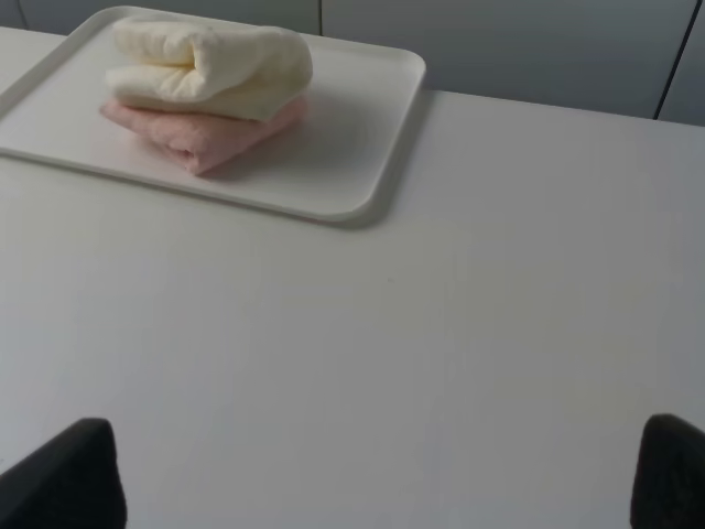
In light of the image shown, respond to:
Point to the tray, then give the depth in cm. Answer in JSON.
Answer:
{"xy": [353, 143], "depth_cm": 59.7}

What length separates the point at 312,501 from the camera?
37.6 cm

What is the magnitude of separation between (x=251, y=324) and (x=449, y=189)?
0.21 m

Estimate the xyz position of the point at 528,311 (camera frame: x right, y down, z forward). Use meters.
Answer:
(0.122, 0.032, 0.472)

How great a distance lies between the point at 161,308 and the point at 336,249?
134mm

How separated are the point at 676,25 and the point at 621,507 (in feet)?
1.70

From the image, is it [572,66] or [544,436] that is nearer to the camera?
[544,436]

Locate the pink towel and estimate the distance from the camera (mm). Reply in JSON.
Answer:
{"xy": [204, 135], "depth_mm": 532}

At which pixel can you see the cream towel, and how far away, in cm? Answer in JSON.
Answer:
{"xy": [209, 68], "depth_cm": 49.2}

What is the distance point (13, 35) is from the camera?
0.72 metres

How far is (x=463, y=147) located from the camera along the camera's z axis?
59.5 cm

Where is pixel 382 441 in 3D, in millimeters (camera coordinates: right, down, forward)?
(17, 105, 402)

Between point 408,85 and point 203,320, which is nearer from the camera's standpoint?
point 203,320

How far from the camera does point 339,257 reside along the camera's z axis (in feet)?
1.66

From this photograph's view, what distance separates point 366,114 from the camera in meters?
0.63

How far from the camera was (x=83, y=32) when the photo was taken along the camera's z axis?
2.325 ft

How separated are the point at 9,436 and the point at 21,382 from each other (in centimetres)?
3.9

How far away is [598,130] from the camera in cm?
61.1

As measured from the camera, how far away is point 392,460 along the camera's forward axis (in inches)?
15.47

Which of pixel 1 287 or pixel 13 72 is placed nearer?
pixel 1 287
